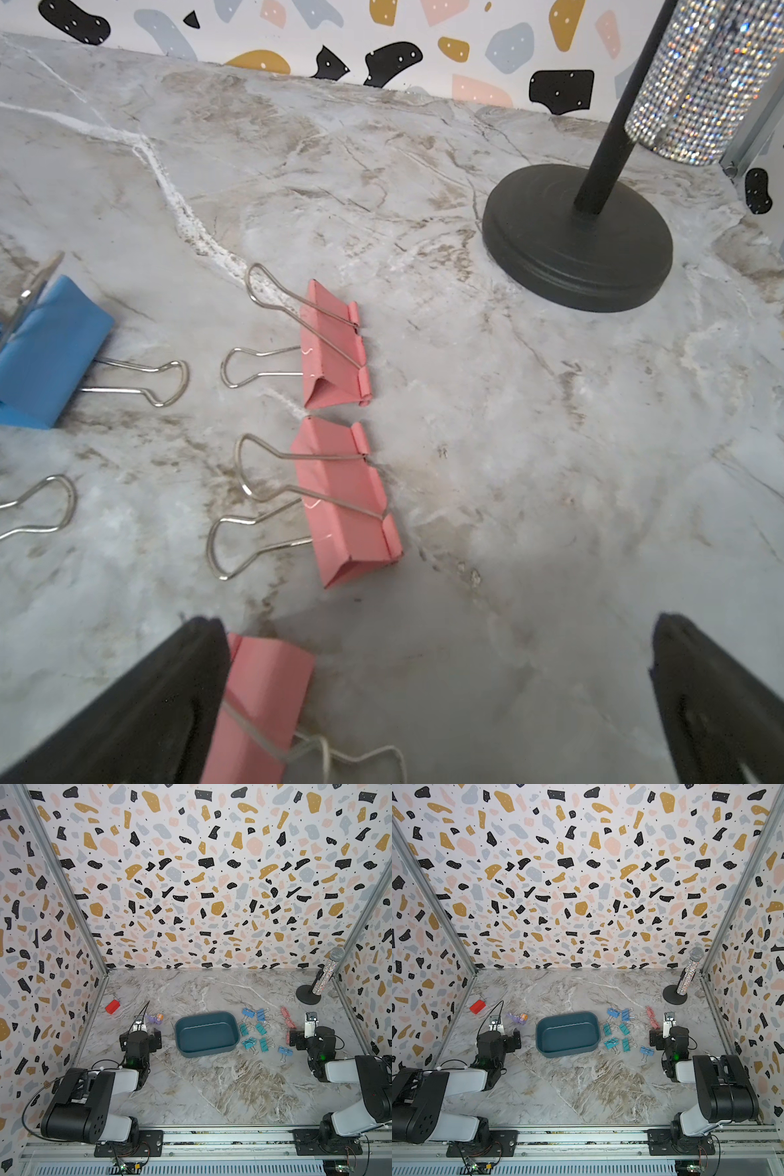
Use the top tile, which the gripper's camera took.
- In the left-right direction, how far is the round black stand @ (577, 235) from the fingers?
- 0.072 meters to the right
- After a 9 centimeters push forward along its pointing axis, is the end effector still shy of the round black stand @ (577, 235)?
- Yes
